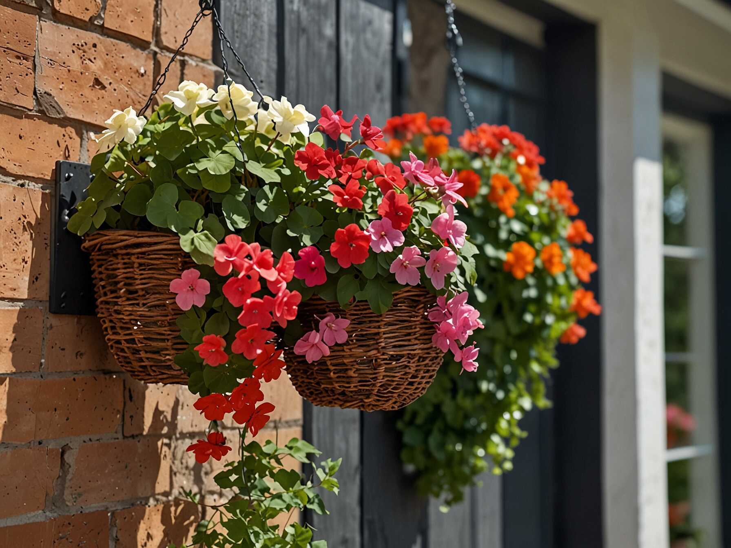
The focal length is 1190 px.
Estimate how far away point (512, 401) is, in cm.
280.2
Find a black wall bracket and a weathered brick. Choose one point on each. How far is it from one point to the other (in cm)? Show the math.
Black wall bracket: pixel (69, 245), depth ≈ 210.0 cm
Weathered brick: pixel (88, 73), depth ≈ 218.1 cm
Gap in the image plane ≈ 31.8 cm
Depth gap = 218.1 - 210.0 = 8.1 cm
Straight-line distance = √(gap in the image plane² + depth gap²) = √(31.8² + 8.1²) = 32.8 cm
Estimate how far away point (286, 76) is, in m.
2.568
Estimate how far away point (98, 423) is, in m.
2.165
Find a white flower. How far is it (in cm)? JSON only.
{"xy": [120, 129], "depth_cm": 196.6}
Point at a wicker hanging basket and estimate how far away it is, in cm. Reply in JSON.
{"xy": [370, 355], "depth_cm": 196.5}
